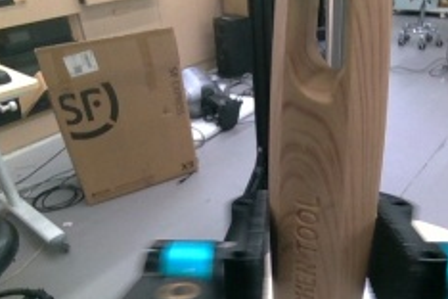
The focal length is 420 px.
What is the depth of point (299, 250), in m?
0.100
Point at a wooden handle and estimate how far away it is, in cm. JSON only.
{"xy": [330, 102], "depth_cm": 8.4}
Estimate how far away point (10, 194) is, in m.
1.636
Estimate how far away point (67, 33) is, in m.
2.272
